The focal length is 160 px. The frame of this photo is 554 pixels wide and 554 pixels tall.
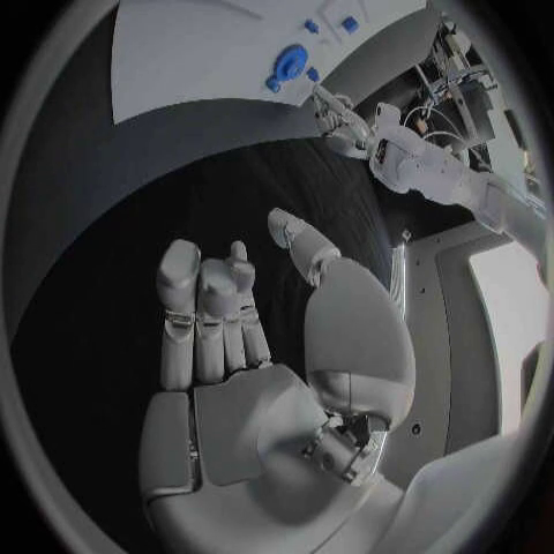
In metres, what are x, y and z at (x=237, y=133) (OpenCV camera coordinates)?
(-0.077, -0.251, 0.281)

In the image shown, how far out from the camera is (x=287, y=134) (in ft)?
1.477

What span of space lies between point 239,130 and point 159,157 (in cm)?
17.8

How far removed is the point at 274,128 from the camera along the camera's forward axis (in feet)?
1.192

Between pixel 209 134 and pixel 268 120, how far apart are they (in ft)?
0.533

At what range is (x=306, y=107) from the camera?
13.39 inches

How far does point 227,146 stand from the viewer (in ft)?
1.000

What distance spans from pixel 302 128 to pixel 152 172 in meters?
0.517

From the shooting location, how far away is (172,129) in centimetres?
15.7

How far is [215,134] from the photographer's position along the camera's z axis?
23.8 cm

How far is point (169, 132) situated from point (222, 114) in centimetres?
9.5

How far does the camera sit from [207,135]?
0.738 ft

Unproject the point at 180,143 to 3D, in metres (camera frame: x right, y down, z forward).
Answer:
(-0.151, -0.174, 0.194)

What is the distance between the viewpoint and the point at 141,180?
18.5 centimetres

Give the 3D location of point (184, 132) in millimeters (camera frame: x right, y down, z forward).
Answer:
(-137, -179, 179)

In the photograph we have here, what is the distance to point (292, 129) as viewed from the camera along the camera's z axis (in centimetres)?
43.5
